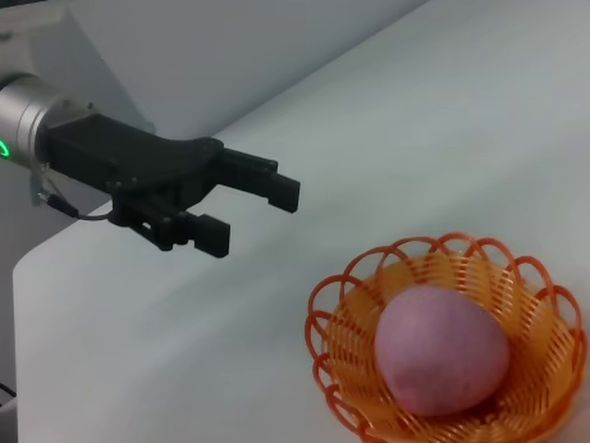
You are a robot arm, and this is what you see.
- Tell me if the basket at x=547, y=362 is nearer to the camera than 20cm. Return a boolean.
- false
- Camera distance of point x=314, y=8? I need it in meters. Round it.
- It's about 0.84m away.
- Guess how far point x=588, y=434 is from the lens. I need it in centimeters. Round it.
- Estimated at 35cm.
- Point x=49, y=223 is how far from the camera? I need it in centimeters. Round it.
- 98cm, roughly.
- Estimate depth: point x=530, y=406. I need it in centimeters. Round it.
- Close to 37cm.
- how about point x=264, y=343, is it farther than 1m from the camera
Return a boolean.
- false
